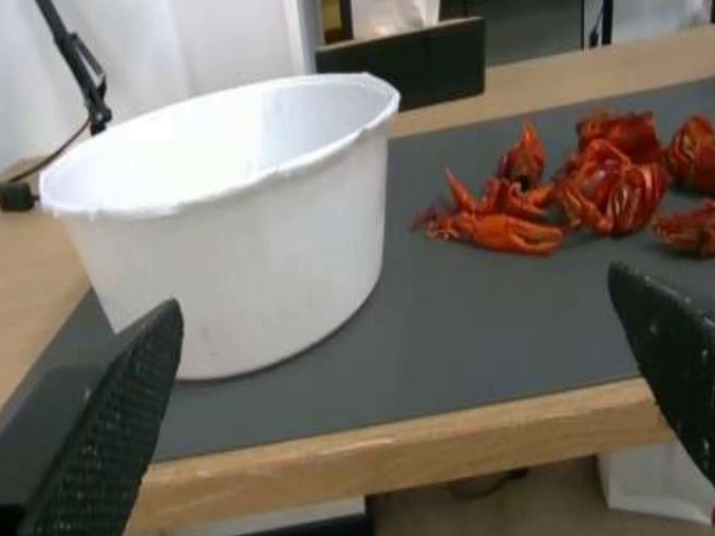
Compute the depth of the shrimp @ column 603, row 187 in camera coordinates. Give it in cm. approx. 36.4 cm
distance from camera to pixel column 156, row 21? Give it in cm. approx. 80.3 cm
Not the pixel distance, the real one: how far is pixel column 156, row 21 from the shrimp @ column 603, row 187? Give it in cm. approx. 70.4 cm
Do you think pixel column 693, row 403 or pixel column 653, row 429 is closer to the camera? pixel column 693, row 403
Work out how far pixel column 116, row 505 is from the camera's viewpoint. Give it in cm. approx. 8.3 cm
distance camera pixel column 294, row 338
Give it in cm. approx. 30.3 cm
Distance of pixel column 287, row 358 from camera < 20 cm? no
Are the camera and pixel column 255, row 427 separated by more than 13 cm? yes
